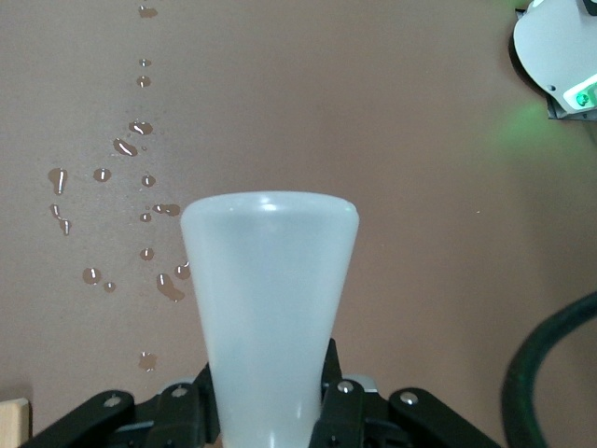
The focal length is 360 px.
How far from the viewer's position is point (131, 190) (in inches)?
11.96

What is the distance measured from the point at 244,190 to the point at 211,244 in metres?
0.220

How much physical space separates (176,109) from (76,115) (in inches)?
3.25

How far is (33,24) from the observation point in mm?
315

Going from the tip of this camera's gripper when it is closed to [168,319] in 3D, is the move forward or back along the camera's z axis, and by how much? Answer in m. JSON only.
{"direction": "forward", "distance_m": 0.123}

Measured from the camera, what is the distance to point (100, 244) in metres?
0.286

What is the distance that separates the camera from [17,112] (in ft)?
0.958

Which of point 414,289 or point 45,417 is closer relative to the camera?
point 45,417

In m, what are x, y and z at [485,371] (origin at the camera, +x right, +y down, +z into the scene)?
(0.188, 0.149, 0.364)

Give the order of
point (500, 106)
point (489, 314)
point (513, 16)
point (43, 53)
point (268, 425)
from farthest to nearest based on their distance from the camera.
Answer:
point (513, 16) > point (500, 106) > point (489, 314) > point (43, 53) > point (268, 425)

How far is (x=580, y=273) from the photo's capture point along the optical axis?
0.443 meters

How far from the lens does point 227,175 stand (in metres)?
0.333

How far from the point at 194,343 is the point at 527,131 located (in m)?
0.489

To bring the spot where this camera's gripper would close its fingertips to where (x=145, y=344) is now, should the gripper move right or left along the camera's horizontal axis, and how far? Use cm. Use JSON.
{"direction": "left", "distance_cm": 10.9}

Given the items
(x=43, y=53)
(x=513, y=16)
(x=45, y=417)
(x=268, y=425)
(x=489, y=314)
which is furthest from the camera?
(x=513, y=16)

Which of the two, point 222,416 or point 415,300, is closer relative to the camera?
point 222,416

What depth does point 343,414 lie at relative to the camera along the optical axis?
99 mm

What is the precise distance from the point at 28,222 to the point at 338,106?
1.001 feet

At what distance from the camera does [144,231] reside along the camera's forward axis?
0.298 meters

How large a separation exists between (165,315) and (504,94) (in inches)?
19.70

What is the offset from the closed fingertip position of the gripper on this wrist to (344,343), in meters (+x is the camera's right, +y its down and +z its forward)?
(0.051, 0.047, 0.163)

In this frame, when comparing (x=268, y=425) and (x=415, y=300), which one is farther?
(x=415, y=300)

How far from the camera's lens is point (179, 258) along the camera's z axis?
0.301 metres

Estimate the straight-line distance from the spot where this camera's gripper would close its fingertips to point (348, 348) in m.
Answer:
0.179

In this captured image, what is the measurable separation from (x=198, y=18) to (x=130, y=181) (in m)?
0.191

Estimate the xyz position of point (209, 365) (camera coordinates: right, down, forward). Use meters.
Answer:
(-0.033, 0.051, 0.130)

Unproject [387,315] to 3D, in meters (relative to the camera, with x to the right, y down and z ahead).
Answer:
(0.084, 0.086, 0.347)
